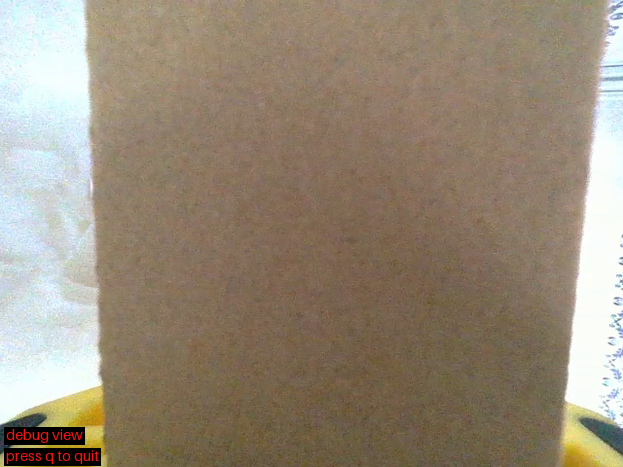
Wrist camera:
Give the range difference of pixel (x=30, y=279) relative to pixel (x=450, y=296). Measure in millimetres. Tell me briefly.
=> The camera's distance to pixel (x=30, y=279) is greater than its distance to pixel (x=450, y=296) by 72mm.
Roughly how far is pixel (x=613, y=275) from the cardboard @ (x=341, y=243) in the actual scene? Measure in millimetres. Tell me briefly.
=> The estimated distance from the cardboard @ (x=341, y=243) to pixel (x=613, y=275) is 682mm.
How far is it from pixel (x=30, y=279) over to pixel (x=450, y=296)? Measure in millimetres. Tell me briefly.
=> The real-world distance between pixel (x=30, y=279) and pixel (x=450, y=296) is approximately 127mm.
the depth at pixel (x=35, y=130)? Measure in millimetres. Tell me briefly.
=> In camera coordinates, pixel (x=35, y=130) has a depth of 115mm.
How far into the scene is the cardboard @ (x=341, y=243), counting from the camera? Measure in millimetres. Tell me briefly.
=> The cardboard @ (x=341, y=243) appears at a camera distance of 48mm.
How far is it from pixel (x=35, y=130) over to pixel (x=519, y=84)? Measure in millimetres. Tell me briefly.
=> A string stretched from pixel (x=35, y=130) to pixel (x=519, y=84) would measure 129mm.
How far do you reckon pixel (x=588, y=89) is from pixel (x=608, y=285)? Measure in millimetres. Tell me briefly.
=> Straight-line distance, pixel (x=588, y=89) to pixel (x=608, y=285): 668mm.
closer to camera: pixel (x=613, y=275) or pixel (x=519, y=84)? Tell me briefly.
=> Pixel (x=613, y=275) and pixel (x=519, y=84) differ in depth, and the closer of them is pixel (x=519, y=84).
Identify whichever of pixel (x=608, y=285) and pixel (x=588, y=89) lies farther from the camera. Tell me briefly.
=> Between pixel (x=608, y=285) and pixel (x=588, y=89), the greater distance from the camera belongs to pixel (x=608, y=285).
